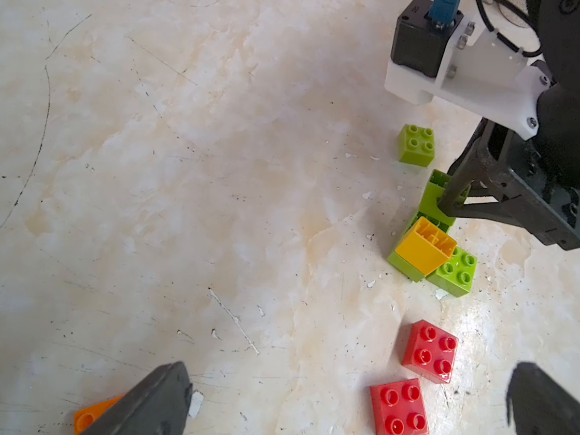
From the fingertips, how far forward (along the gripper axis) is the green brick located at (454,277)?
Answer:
162 mm
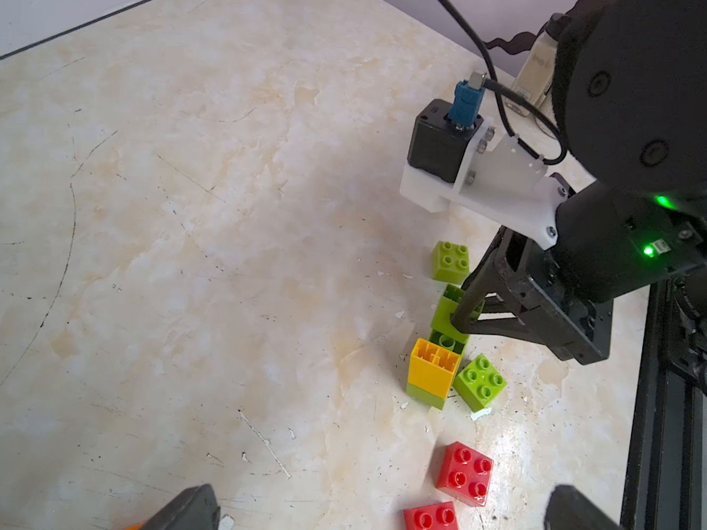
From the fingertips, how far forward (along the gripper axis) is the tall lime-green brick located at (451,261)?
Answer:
261 mm
